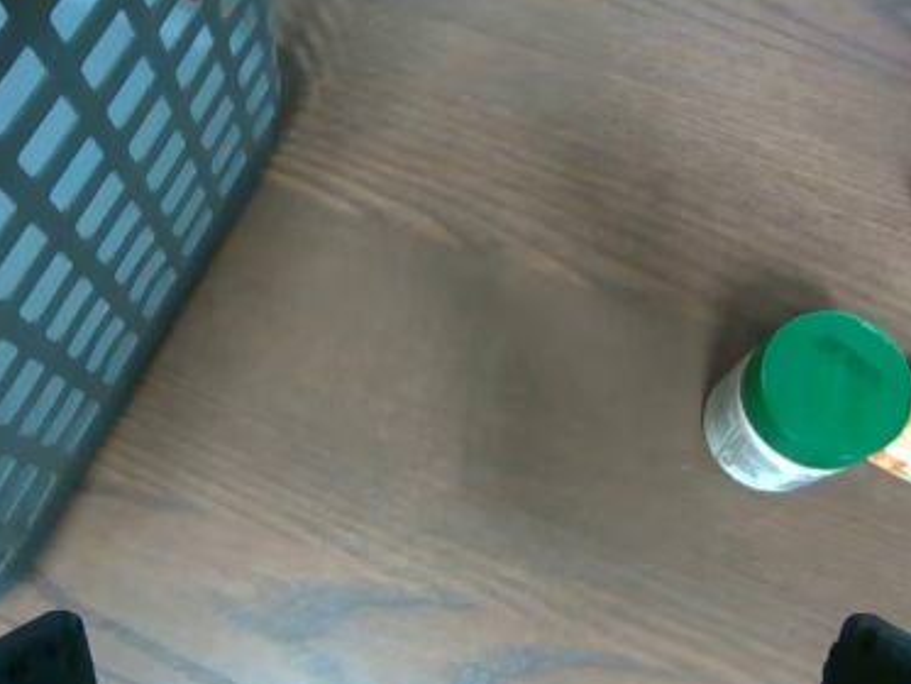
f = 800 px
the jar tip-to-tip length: 94 mm
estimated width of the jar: 60 mm
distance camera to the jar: 331 mm
